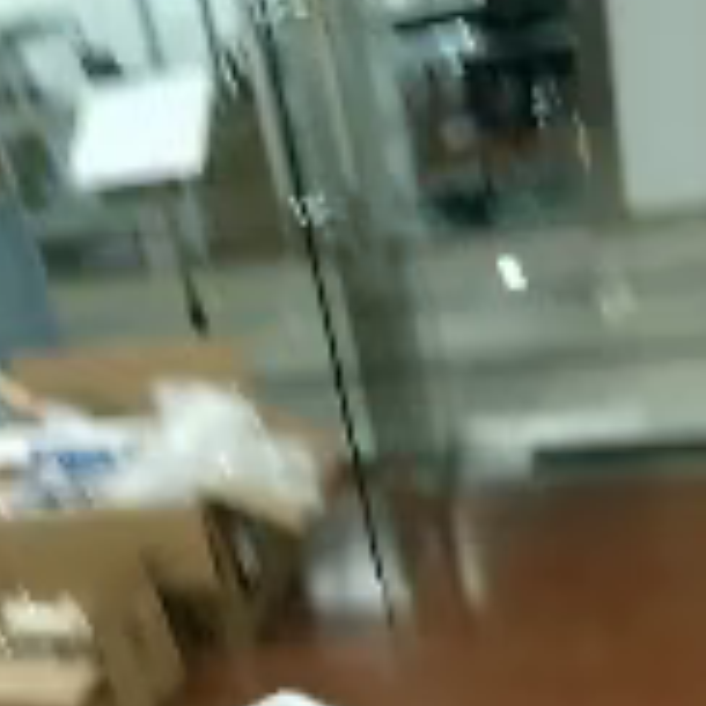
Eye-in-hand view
the spot at pixel x=483, y=407 distance from the spot at pixel x=517, y=425 (metres)	0.09
the spot at pixel x=454, y=651 distance from the spot at pixel x=205, y=674 (metres)	0.46
the spot at pixel x=147, y=367 distance from the spot at pixel x=37, y=703 (metres)	0.80
